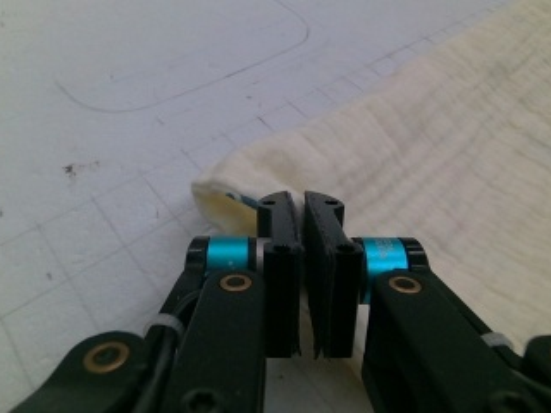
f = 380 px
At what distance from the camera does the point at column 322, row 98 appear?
18.9 cm

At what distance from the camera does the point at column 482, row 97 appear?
20.9 cm

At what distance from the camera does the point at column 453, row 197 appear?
16.2 cm

